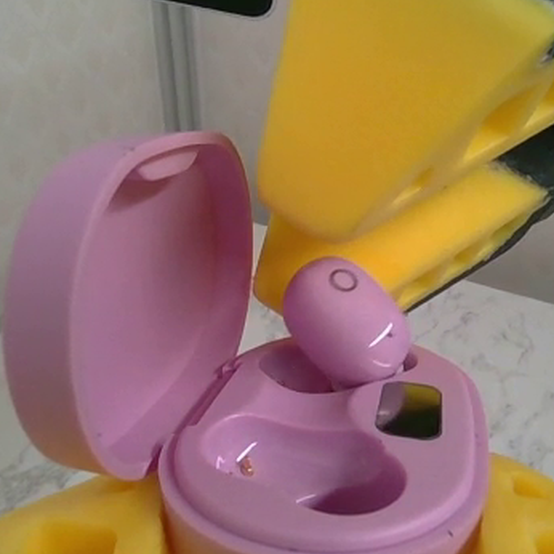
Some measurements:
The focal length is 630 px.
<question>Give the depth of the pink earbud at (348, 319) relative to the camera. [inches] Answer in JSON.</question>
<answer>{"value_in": 3.4}</answer>
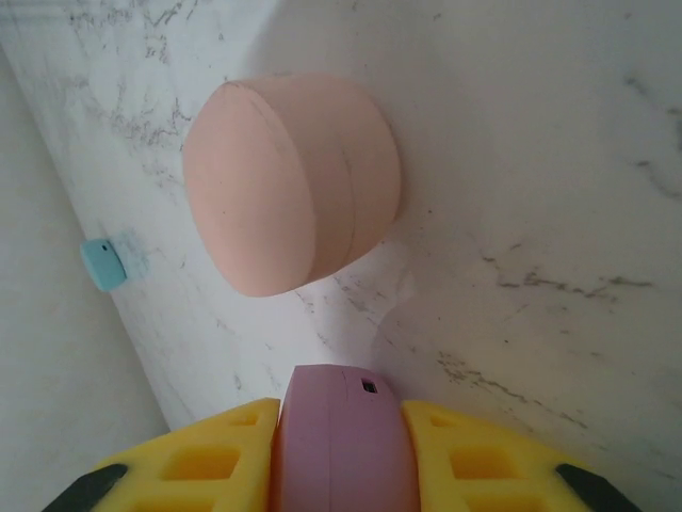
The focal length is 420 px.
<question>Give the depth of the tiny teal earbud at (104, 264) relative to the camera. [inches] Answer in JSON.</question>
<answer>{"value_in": 15.7}</answer>
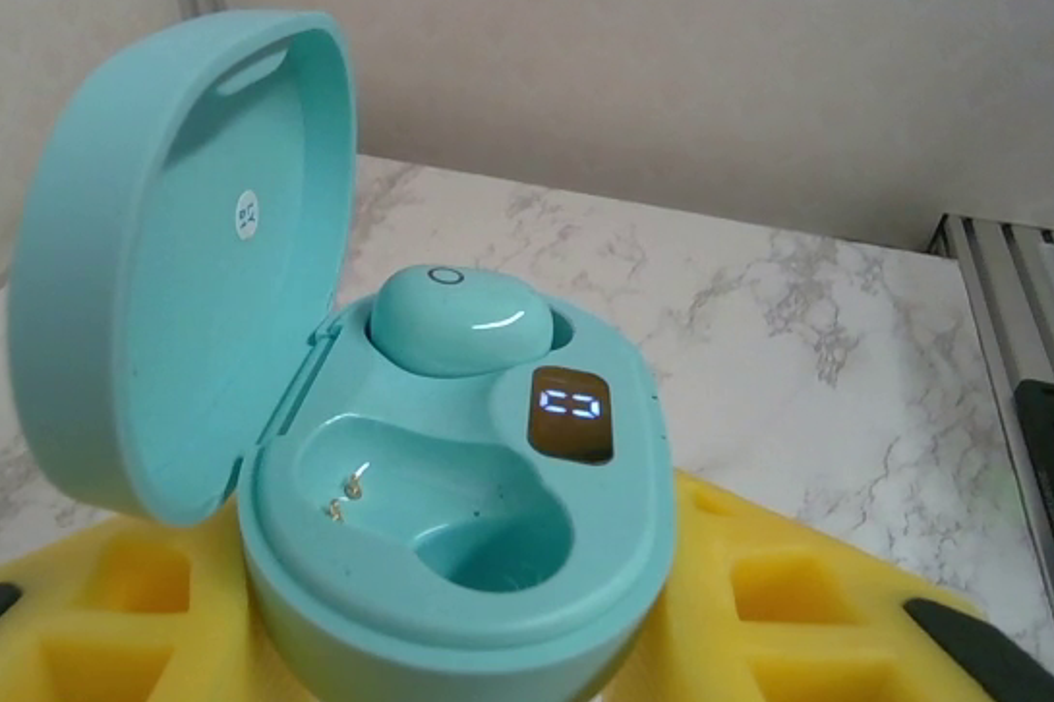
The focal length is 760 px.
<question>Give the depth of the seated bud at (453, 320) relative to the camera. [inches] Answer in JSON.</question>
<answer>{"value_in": 3.2}</answer>
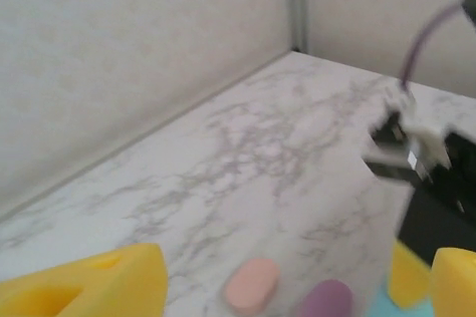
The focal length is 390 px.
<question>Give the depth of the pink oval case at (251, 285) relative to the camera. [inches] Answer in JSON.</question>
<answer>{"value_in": 14.8}</answer>
